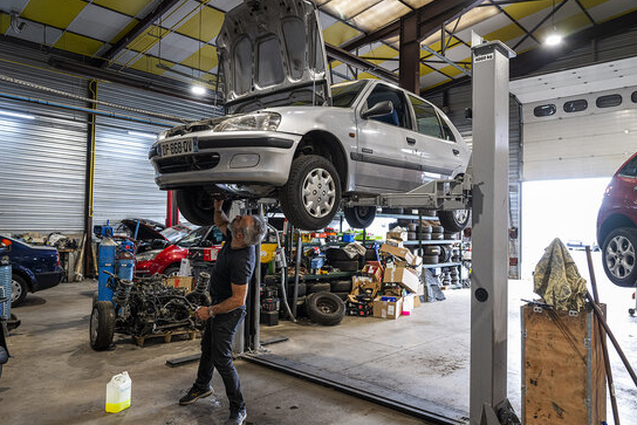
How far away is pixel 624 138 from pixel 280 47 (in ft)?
29.8

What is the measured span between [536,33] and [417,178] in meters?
8.28

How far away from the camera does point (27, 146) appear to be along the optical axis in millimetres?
10125

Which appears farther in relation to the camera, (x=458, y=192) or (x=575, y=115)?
(x=575, y=115)

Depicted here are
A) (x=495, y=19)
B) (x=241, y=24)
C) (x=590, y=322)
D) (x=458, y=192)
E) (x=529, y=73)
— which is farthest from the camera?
(x=529, y=73)

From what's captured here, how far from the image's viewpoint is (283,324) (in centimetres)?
649

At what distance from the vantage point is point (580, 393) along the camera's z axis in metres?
2.33

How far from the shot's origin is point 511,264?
11.9m

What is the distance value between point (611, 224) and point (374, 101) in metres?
3.01

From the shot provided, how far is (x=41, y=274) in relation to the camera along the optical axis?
23.5 feet

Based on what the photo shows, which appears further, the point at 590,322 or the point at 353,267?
the point at 353,267

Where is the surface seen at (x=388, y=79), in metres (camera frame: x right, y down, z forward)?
(1.84, -3.52, 11.53)

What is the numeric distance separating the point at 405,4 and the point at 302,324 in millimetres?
6457

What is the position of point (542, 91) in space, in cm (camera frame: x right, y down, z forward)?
(536, -288, 1039)

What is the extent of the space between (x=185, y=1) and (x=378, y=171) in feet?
21.6

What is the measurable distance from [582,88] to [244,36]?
8.93 meters

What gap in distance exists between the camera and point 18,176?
9999 mm

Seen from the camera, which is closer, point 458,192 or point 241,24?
point 458,192

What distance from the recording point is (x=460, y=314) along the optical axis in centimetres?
742

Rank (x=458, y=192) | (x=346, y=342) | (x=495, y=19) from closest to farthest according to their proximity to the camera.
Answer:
(x=458, y=192)
(x=346, y=342)
(x=495, y=19)

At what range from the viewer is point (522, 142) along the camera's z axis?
11474 millimetres

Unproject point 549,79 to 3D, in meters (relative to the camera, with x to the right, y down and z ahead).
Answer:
(5.07, -2.92, 9.52)

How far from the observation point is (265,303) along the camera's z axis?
651 cm
